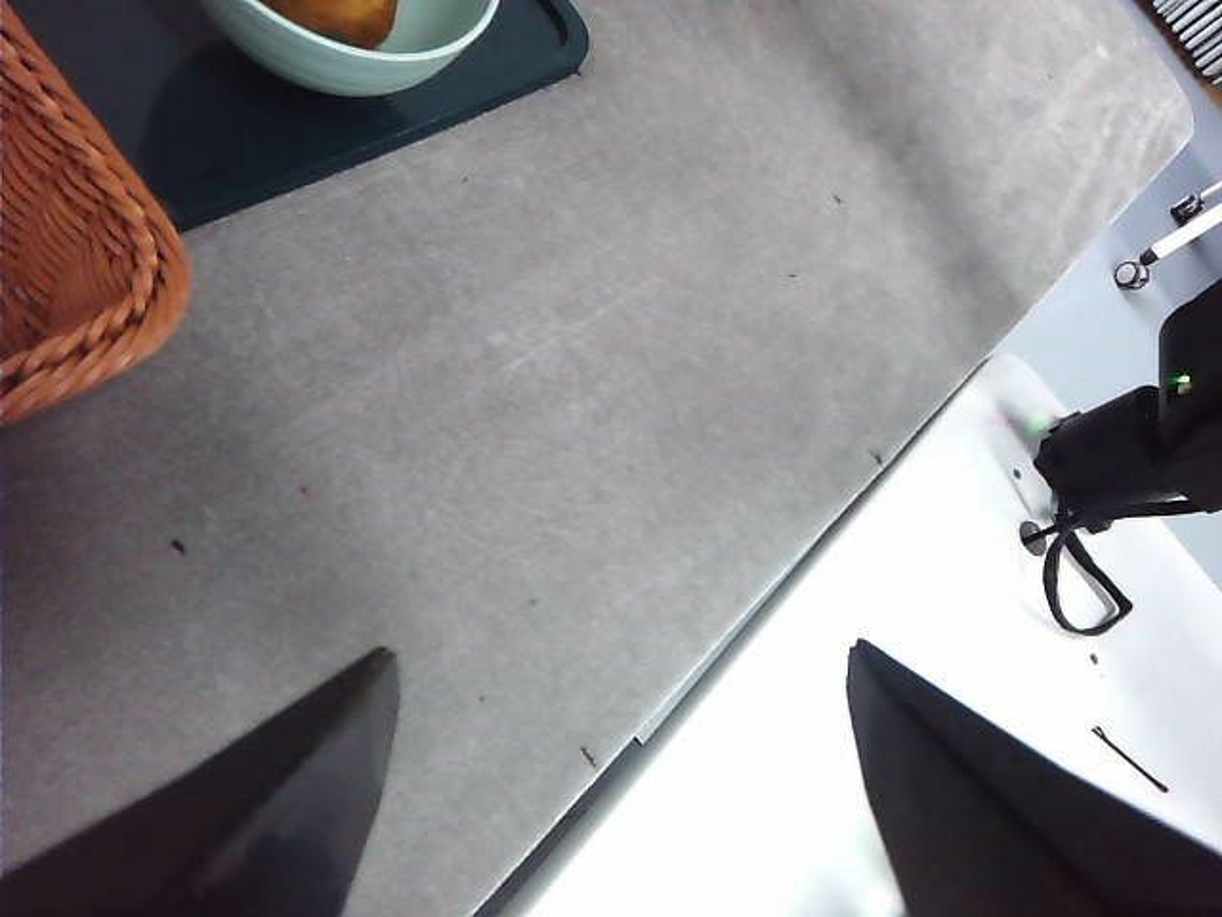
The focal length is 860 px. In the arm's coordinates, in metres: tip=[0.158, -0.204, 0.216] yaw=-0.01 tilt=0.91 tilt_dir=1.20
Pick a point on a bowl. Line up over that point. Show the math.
Bowl: pixel (384, 65)
Going straight down, the gripper lands at: (377, 804)
Error right in the picture: about -0.041 m
Error up in the picture: about 0.232 m
Picture right, in the arm's axes = (cos(yaw), sin(yaw)) = (cos(-0.01), sin(-0.01)) = (1.000, -0.010)
Picture up, in the arm's axes = (-sin(yaw), cos(yaw)) = (0.010, 1.000)
Move = error right * picture right + error up * picture up = -0.041 * (1.000, -0.010) + 0.232 * (0.010, 1.000) = (-0.039, 0.232) m
New position = tip + move = (0.158, -0.204) + (-0.039, 0.232) = (0.119, 0.028) m
Length of the move = sqrt((-0.039)^2 + 0.232^2) = 0.235 m
Already lined up (within 0.02 m)? 0.235 >= 0.02, so no
